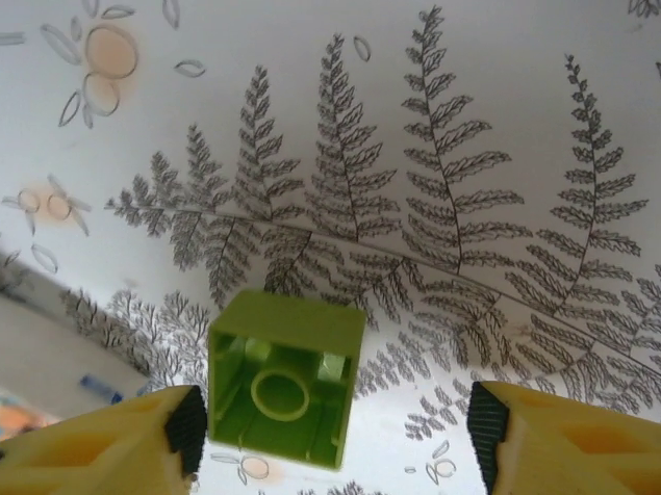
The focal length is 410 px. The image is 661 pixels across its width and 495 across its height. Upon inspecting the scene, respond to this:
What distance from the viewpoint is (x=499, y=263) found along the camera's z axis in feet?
0.306

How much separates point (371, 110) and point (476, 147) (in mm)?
24

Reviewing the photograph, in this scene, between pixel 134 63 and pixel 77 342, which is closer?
pixel 134 63

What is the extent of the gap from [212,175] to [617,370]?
10.9 centimetres

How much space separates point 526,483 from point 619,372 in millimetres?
47

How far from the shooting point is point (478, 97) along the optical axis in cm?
8.3

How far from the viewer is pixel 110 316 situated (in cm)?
11.7

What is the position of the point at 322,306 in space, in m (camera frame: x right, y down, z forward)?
(-0.002, 0.014, 0.100)

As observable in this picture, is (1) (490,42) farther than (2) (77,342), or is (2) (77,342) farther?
(2) (77,342)

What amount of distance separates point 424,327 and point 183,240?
65 millimetres

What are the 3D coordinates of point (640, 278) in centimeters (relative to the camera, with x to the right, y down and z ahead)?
(6.9, 0.7, 8.9)

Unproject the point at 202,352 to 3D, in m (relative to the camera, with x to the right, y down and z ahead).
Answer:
(-0.037, 0.030, 0.116)

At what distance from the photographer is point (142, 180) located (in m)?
0.102

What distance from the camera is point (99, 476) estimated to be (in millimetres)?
56

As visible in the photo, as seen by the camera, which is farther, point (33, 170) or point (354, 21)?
point (33, 170)

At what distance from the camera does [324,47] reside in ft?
0.280

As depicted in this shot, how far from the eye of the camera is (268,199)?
0.322ft

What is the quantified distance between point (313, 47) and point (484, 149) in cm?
4.2

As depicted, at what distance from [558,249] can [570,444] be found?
43 millimetres

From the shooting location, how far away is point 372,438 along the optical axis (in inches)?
4.54

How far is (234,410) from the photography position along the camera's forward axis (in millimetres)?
95
